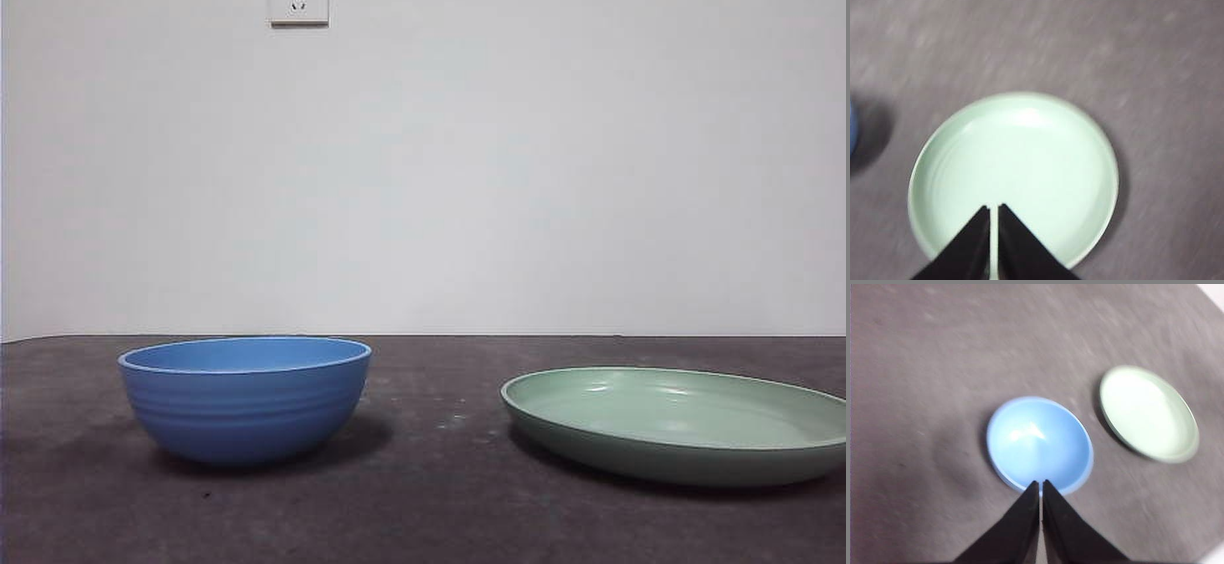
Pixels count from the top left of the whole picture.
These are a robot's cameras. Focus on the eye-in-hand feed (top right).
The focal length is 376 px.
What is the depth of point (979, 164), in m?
0.404
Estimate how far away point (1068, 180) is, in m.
0.372
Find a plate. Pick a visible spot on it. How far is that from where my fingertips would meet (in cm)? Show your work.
Where the fingertips would meet: at (995, 216), depth: about 12.3 cm
Plate: at (1015, 173), depth: about 39.0 cm
Forward = object depth - fingertip depth = 39.0 - 12.3 = 26.7 cm
Right of the fingertips: about 2.4 cm
Down from the fingertips: about 1.9 cm
Distance = sqrt(forward^2 + right^2 + down^2) = sqrt(26.7^2 + 2.4^2 + 1.9^2) = 26.9 cm
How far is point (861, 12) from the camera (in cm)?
61.9
